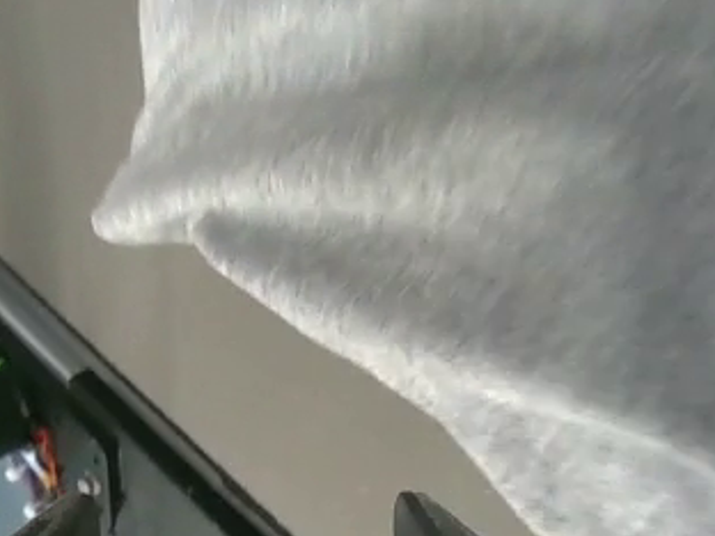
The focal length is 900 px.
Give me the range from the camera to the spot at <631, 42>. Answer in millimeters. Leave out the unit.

165

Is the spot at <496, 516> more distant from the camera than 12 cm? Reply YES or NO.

YES

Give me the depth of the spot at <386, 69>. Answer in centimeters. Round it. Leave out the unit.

20

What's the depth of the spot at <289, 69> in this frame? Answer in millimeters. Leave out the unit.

215

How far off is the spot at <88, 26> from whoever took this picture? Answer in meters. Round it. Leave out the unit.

0.33

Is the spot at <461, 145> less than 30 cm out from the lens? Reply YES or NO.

YES

